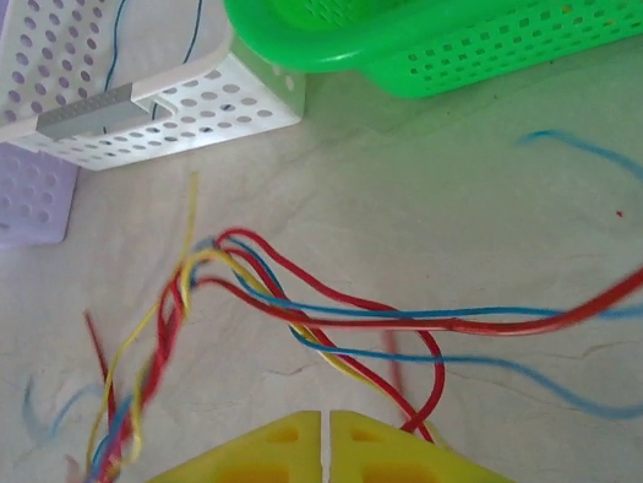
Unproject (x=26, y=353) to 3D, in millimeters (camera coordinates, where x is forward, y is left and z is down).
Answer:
(366, 229, 87)

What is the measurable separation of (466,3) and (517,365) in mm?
144

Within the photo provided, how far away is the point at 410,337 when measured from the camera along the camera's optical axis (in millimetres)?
229

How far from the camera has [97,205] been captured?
1.216 ft

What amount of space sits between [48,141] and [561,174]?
0.981 ft

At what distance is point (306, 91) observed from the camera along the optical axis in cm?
29.9

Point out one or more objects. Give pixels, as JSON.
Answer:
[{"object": "cables", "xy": [458, 323]}]

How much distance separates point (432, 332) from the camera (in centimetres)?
22.5

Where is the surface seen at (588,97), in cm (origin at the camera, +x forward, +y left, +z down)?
(22.0, -12.2, -6.5)

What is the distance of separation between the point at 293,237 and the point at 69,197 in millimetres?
214

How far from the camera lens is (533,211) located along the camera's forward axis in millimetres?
219

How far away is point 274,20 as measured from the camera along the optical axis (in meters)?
0.19

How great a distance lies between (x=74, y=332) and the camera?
13.62 inches

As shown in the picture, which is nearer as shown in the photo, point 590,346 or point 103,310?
point 590,346

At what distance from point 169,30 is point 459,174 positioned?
0.27m

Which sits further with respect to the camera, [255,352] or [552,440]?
[255,352]

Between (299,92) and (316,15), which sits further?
(299,92)

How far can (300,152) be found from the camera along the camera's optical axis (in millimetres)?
290
